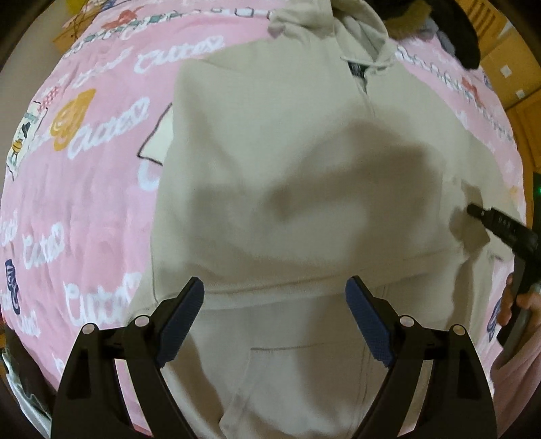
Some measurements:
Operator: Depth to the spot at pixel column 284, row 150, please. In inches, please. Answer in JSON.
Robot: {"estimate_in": 9.0}
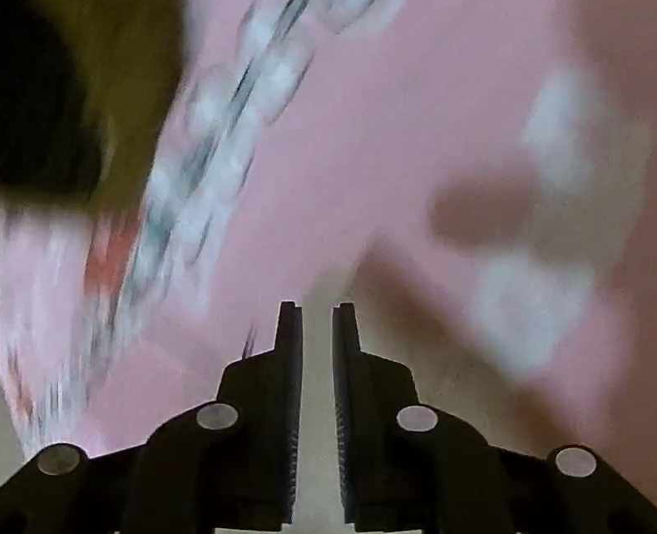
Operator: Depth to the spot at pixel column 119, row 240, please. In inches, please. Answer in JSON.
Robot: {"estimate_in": 15.0}
